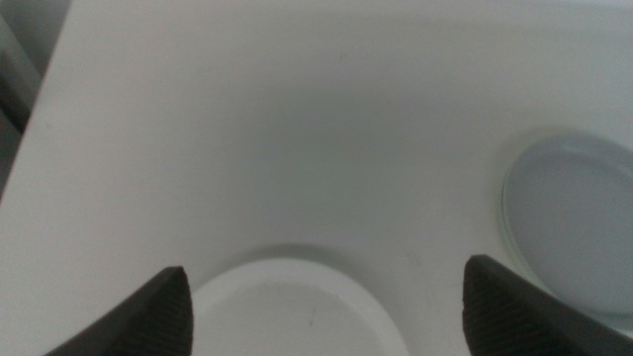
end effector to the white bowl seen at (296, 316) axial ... 7.4 inches
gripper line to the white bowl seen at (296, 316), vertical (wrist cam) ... down 6.0 inches
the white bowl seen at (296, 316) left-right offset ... left 0.8 inches
